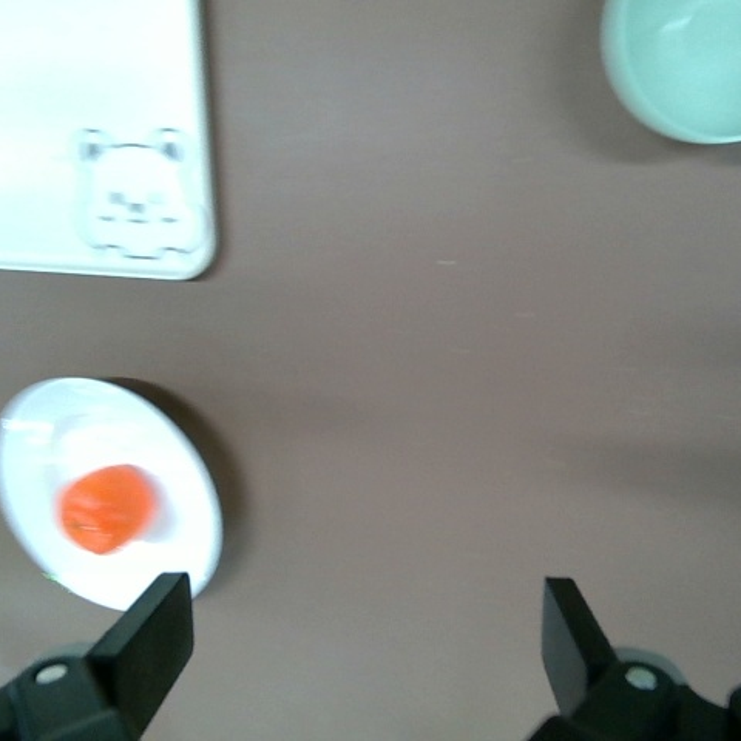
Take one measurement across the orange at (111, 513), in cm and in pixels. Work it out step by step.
Actual size: about 6.6 cm
Edges: (88, 474), (128, 542)
Size in pixels = sqrt((128 - 88)^2 + (542 - 474)^2) = 79 px
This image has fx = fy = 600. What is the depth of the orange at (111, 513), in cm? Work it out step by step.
Depth = focal length * actual size / size in pixels = 600 * 6.6 / 79 = 50.1 cm
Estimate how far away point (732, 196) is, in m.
0.36
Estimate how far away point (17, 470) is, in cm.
54.6
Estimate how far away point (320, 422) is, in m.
0.48
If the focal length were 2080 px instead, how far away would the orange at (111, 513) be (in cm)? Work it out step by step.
Depth = focal length * actual size / size in pixels = 2080 * 6.6 / 79 = 173.8 cm
